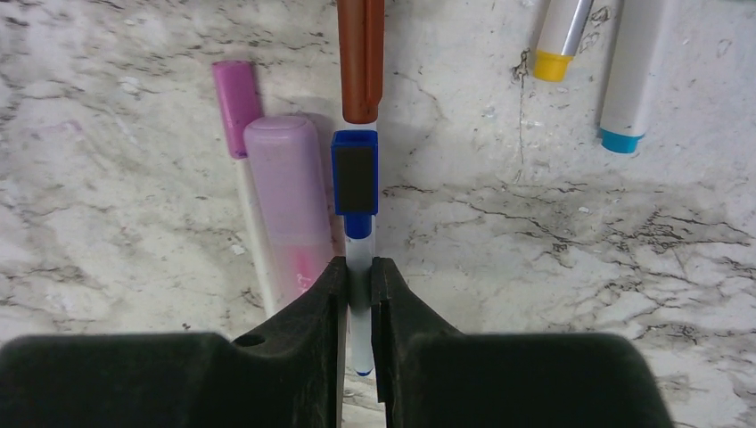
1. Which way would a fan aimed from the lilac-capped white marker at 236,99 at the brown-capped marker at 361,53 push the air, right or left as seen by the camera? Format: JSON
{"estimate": "right"}
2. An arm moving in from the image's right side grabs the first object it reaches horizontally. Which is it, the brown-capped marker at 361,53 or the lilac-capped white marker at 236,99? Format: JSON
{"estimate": "the brown-capped marker"}
